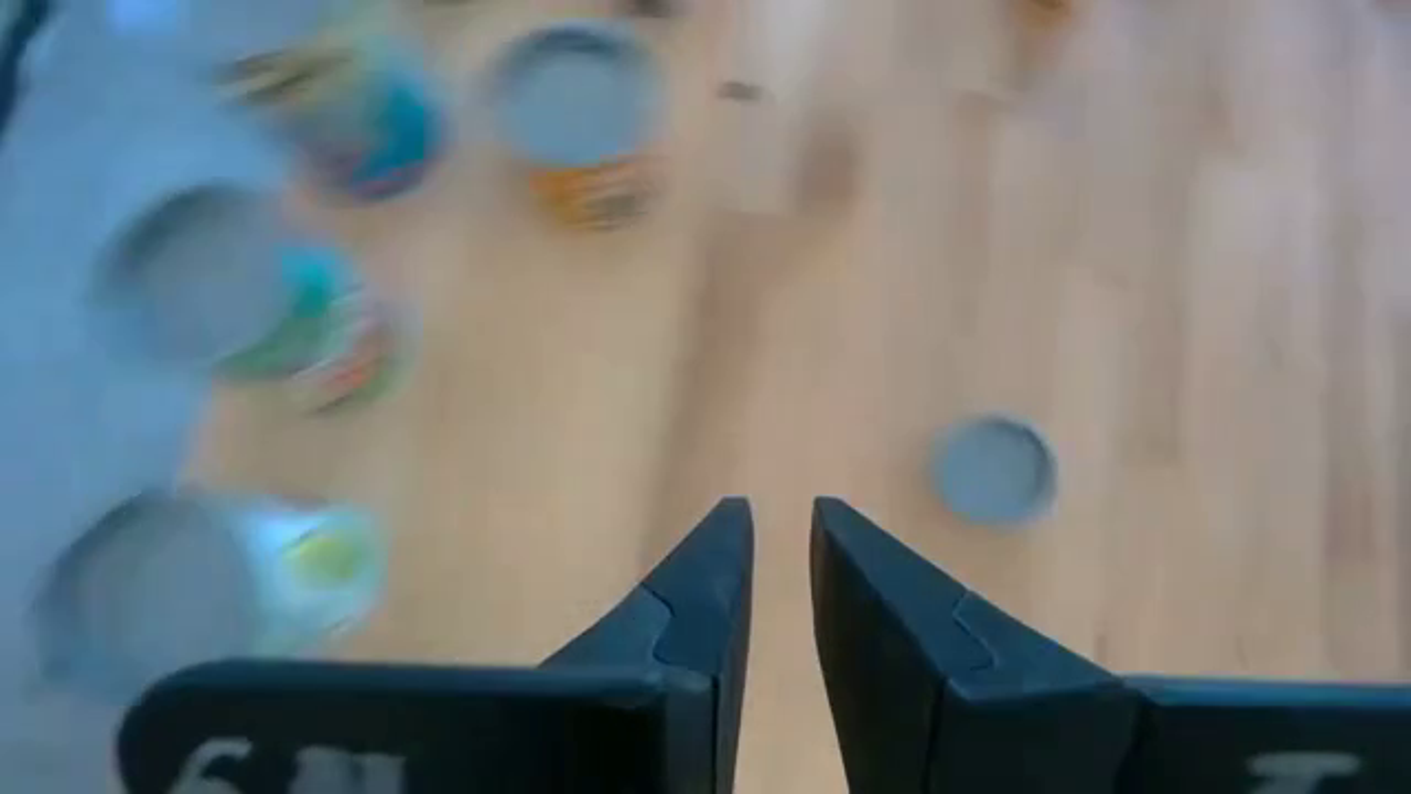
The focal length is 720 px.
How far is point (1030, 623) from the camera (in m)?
0.443
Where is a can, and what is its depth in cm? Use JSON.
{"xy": [576, 89], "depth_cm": 28.4}
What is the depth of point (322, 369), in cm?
26.8
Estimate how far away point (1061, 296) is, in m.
0.487
